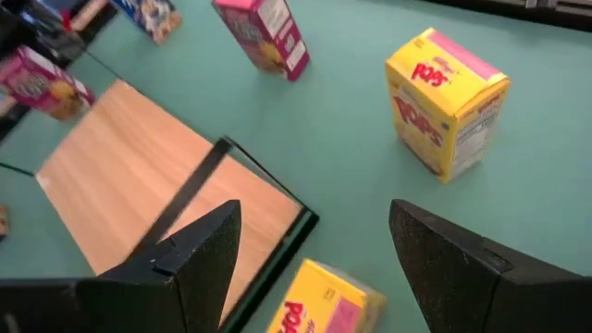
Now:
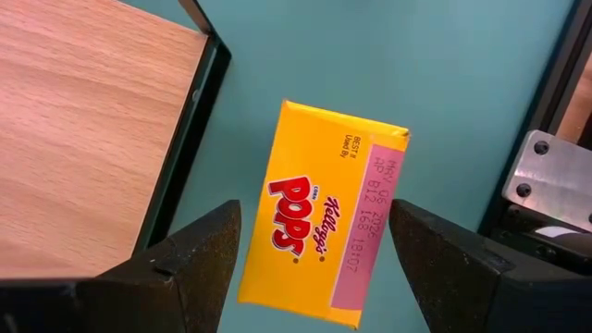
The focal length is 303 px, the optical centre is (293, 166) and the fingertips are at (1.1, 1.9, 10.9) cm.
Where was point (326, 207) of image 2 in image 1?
[308, 325]
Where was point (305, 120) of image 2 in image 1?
[312, 273]
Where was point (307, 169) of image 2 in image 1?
[305, 300]
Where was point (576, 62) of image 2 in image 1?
out of view
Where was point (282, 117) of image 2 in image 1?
[302, 268]
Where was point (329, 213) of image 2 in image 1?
[309, 329]
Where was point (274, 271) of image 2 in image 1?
out of view
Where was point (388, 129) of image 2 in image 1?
[352, 291]
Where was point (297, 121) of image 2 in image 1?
[308, 272]
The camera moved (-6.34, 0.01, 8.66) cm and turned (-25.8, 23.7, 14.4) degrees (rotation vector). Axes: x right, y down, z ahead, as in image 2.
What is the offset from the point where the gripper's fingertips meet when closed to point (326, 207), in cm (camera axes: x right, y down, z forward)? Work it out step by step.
In image 1: (308, 325)
Lens distortion: small
Without the rotation = (308, 325) rotated by (25.8, -23.7, -14.4) degrees = (204, 187)
Parallax in x = 204 - 326 = -122 px
Pixels from centre = 204 - 293 = -89 px
Depth = (focal length · move right - pixels from centre · move ahead) / parallax = (303 · (-6.34) - (-89) · 8.66) / (-122) = (-1921.02 - (-770.74)) / (-122) = -1150.28 / (-122) = 9.4 cm
Right of the camera = (x - centre x) · depth / focal length = (326 - 293) · 9.4 / 303 = 1.0 cm
Down from the camera = (y - centre y) · depth / focal length = (207 - 166) · 9.4 / 303 = 1.3 cm
Offset = (right, down, depth) - fingertips = (1.0, 1.3, 9.4) - (1.1, 1.9, 10.9) = (-0.1, -0.6, -1.5) cm
Between the fingers? maybe
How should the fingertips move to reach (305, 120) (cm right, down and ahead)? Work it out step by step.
In image 1: (312, 273)
Lens distortion: small
Without the rotation = (312, 273) rotated by (25.8, -23.7, -14.4) degrees = (193, 142)
Parallax in x = 193 - 305 = -112 px
Pixels from centre = 193 - 293 = -100 px
Depth = (focal length · move right - pixels from centre · move ahead) / parallax = (303 · (-6.34) - (-100) · 8.66) / (-112) = (-1921.02 - (-866)) / (-112) = -1055.02 / (-112) = 9.4 cm
Right of the camera = (x - centre x) · depth / focal length = (305 - 293) · 9.4 / 303 = 0.4 cm
Down from the camera = (y - centre y) · depth / focal length = (120 - 166) · 9.4 / 303 = -1.4 cm
Offset = (right, down, depth) - fingertips = (0.4, -1.4, 9.4) - (1.1, 1.9, 10.9) = (-0.7, -3.3, -1.5) cm
Between the fingers? no
